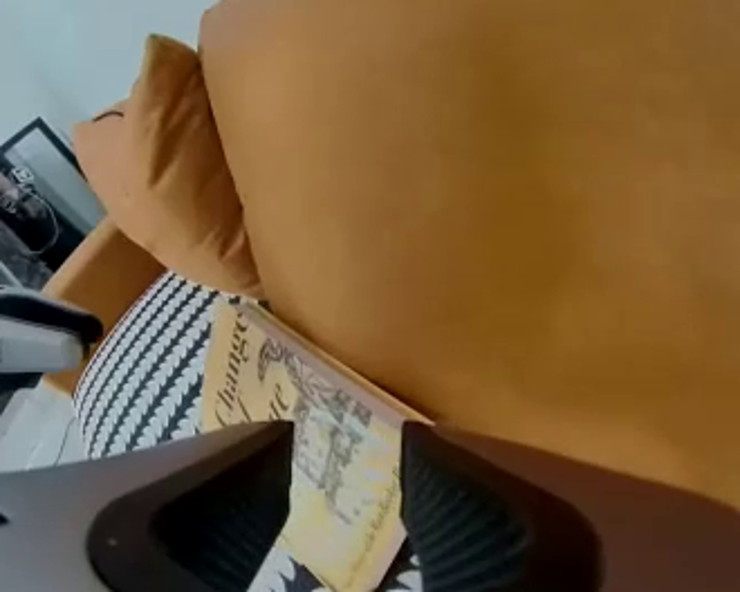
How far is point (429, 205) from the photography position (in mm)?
166

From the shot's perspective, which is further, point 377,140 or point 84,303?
point 84,303

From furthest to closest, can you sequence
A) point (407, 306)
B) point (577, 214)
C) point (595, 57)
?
point (407, 306) > point (577, 214) > point (595, 57)

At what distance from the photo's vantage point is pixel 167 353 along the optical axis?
516 millimetres

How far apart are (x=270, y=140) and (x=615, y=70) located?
0.644 feet

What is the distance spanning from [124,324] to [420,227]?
74.4 centimetres

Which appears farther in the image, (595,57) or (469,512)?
(595,57)

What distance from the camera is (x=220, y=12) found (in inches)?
7.51

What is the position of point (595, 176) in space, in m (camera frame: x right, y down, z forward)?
(0.094, -0.048, 0.123)

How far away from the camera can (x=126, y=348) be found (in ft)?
1.88

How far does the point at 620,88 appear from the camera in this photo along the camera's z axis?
0.334 feet

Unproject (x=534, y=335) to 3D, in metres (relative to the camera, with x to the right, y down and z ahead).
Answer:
(0.087, 0.022, 0.173)

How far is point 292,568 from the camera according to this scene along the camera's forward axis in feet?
0.86

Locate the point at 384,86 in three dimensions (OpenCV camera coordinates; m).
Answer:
(0.008, -0.104, 0.150)

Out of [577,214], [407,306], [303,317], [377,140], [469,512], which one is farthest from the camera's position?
[303,317]

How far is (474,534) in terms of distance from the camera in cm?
6.9

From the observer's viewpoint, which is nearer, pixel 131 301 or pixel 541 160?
pixel 541 160

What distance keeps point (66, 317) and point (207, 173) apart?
18.2 centimetres

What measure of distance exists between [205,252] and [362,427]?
254mm

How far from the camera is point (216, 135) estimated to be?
26.2 centimetres

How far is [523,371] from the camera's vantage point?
186 millimetres

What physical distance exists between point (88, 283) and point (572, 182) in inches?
34.84

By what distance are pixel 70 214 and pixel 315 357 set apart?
2.24m
